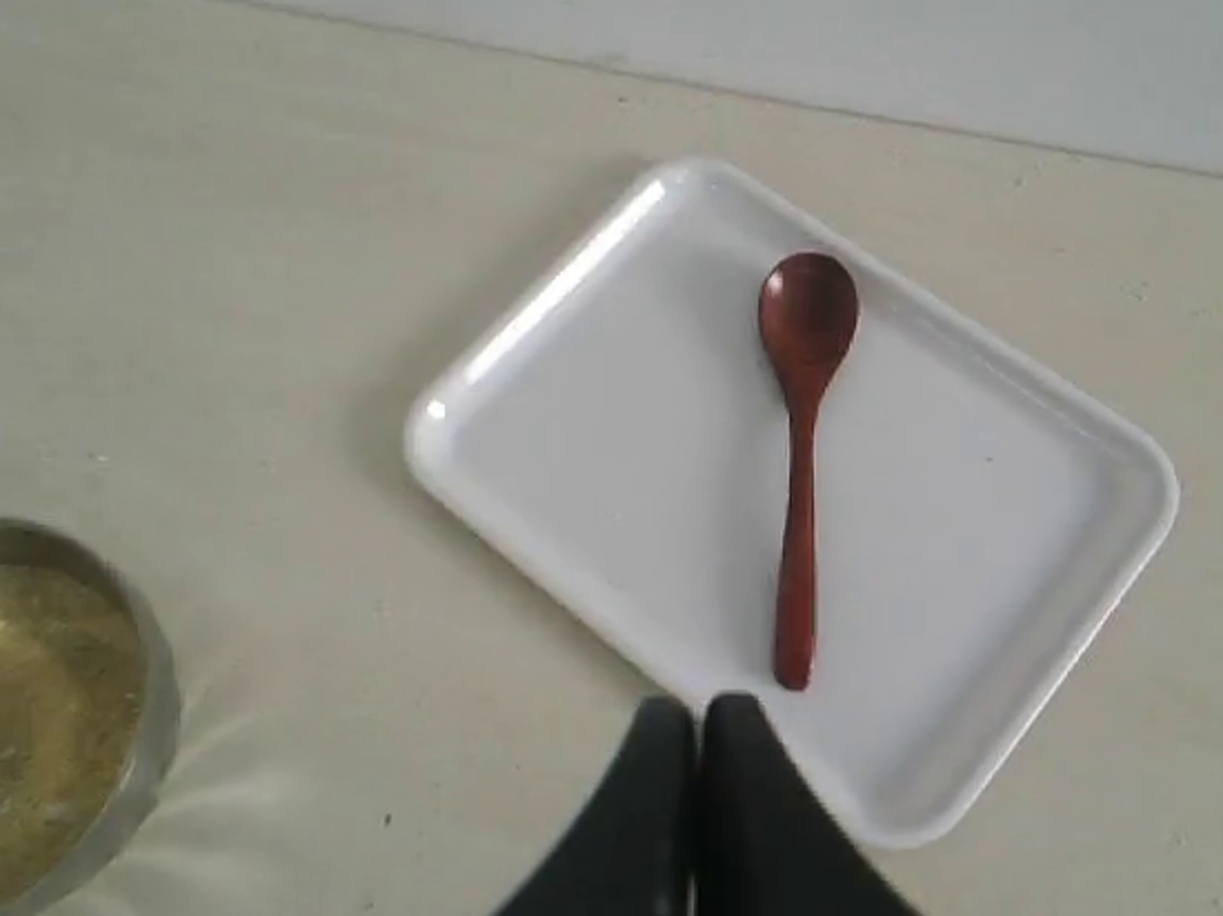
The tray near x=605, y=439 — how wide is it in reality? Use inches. I'd estimate 10.0 inches.
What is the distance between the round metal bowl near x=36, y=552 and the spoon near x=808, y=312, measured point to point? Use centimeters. Approximately 29.7 centimeters.
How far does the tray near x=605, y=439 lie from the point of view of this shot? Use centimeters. Around 44.0 centimeters.
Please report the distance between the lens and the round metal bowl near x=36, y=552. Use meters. Approximately 0.389 meters.
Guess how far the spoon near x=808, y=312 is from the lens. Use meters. The depth is 0.444 meters.
